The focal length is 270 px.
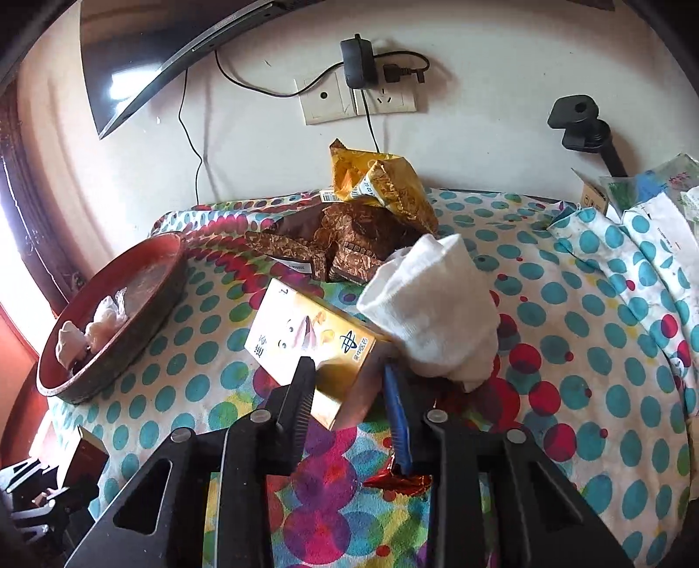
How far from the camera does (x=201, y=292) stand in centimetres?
26.8

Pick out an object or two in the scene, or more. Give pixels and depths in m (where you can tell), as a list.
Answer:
- gold snack bag (385,183): 0.180 m
- wall socket (355,102): 0.304 m
- red foil wrapper (396,479)
- yellow medicine box (312,346): 0.131 m

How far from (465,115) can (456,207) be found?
13.7 centimetres

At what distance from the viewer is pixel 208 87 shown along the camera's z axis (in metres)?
0.328

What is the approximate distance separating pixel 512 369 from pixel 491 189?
0.300m

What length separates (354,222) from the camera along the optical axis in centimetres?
19.3

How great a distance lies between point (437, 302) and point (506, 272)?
13.7cm

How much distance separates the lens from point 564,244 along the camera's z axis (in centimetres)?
20.6

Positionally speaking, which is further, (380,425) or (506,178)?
(506,178)

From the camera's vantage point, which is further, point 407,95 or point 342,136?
point 342,136

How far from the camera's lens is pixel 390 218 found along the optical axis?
0.212 metres

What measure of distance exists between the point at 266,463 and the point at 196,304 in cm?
23.9

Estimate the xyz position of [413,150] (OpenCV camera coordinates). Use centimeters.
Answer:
(9.2, -20.9, 33.7)

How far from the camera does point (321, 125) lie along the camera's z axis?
13.69 inches

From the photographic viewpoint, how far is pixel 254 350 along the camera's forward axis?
157mm

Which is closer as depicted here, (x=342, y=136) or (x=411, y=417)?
(x=411, y=417)

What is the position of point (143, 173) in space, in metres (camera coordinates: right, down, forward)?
(-0.558, -0.336, 0.512)

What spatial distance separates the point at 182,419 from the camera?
0.500 feet
